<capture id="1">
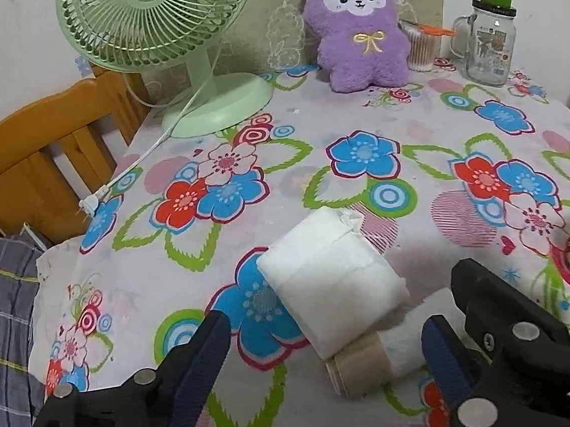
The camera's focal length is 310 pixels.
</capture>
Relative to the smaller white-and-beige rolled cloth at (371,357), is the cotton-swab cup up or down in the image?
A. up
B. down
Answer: A.
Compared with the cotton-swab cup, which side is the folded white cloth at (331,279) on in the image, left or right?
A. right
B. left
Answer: B.
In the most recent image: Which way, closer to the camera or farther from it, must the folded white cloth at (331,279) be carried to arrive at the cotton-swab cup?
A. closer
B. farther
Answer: B.
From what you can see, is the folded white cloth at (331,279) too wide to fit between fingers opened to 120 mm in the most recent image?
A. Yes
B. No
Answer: B.
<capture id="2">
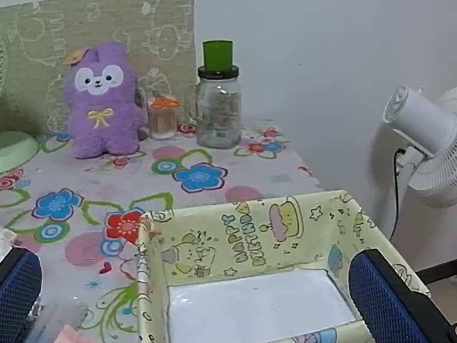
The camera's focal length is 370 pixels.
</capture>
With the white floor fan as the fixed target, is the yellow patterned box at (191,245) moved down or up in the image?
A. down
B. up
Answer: B.
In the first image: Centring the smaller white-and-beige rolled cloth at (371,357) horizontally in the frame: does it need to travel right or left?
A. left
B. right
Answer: A.
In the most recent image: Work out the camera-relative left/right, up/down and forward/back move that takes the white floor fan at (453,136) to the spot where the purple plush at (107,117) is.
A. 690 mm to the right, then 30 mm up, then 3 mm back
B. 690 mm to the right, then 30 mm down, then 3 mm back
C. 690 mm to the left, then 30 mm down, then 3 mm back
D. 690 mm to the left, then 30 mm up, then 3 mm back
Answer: D.
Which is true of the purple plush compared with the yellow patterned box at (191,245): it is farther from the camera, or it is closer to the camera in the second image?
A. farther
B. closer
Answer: A.
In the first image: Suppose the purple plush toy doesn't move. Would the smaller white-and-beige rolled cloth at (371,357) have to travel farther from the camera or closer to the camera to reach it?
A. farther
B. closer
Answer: A.
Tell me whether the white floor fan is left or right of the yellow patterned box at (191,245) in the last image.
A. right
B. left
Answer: A.
